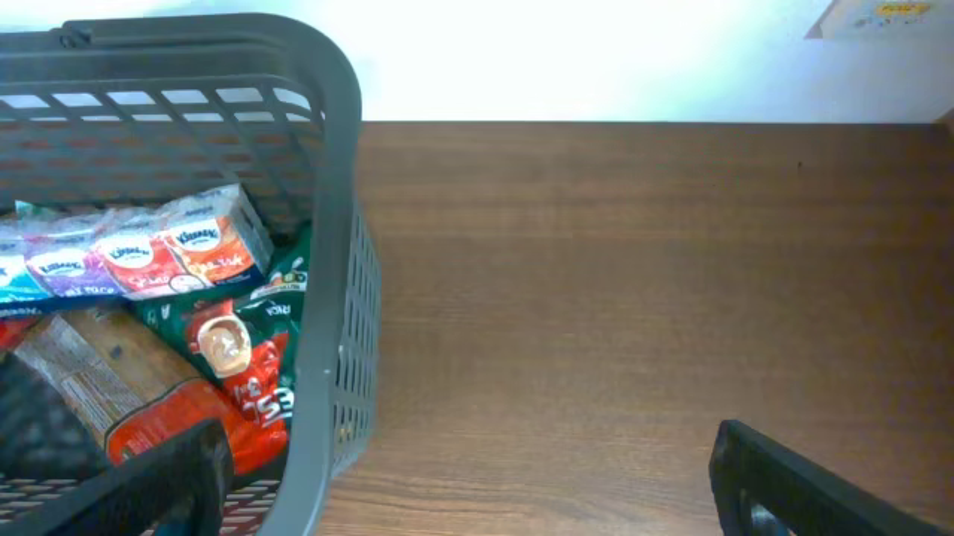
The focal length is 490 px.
Tool frame: the basket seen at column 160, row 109's up/down offset from the tool axis?
[1] 1.3 inches down
[2] 1.3 inches up
[2] 1.3 inches up
Still short of the basket after the jaws advance 15 inches straight ahead?
[1] No
[2] Yes
[1] No
Measure the sideways offset of the basket from the jaws.
[1] 8.5 inches left
[2] 8.5 inches right
[1] 8.5 inches left
